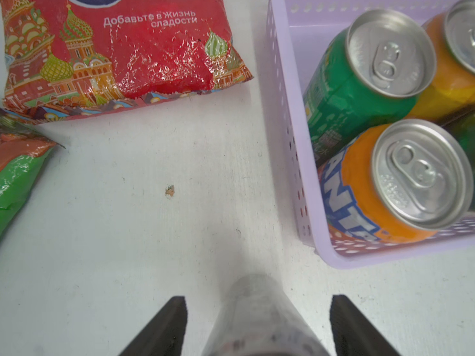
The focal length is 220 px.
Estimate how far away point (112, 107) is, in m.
0.197
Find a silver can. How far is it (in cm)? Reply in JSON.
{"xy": [421, 171], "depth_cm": 11.1}
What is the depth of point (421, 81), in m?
0.130
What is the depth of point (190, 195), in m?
0.212
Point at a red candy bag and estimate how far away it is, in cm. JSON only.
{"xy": [118, 41], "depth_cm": 18.4}
